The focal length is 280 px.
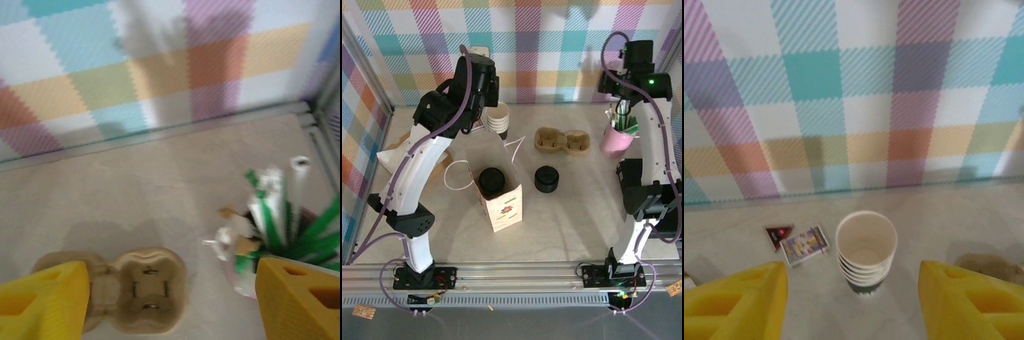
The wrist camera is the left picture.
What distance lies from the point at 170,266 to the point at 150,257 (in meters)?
0.031

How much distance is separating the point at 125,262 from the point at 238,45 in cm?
35.0

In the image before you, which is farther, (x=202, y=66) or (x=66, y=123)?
(x=66, y=123)

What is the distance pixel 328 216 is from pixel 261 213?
6.5 centimetres

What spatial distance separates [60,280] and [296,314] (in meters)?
0.061

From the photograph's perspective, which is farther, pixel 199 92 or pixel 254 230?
pixel 199 92

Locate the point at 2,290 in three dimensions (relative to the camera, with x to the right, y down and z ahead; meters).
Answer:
(-0.043, 0.031, 0.070)

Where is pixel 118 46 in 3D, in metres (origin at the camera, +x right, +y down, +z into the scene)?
(-0.068, -0.164, 0.368)

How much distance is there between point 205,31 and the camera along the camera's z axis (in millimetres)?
372

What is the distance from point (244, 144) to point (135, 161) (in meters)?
0.200

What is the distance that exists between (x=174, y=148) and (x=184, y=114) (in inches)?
2.69

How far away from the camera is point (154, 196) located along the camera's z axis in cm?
48.3

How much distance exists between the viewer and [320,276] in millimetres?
76

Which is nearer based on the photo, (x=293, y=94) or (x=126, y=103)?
(x=126, y=103)

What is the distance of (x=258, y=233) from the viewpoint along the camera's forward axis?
0.294 metres

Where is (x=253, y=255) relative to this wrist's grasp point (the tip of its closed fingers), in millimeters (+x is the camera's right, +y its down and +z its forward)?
(83, 49, 183)

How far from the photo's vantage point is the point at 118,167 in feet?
1.683

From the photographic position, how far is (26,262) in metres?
0.457

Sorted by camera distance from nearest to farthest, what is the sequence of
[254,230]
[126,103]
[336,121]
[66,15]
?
[254,230] < [66,15] < [126,103] < [336,121]

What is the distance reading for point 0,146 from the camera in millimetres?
518

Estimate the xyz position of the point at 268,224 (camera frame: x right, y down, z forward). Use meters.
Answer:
(0.100, 0.055, 0.283)

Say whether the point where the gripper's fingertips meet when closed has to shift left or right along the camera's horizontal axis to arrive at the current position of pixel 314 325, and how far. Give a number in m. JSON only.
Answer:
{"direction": "right", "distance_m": 0.030}

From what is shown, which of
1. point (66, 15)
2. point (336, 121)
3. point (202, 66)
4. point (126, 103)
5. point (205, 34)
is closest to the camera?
point (66, 15)

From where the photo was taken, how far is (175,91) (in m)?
0.467

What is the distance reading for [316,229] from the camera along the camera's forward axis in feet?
0.922

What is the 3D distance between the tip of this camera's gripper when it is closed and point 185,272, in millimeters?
291

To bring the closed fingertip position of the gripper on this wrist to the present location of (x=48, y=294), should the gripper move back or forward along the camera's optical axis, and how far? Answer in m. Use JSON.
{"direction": "back", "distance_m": 0.025}
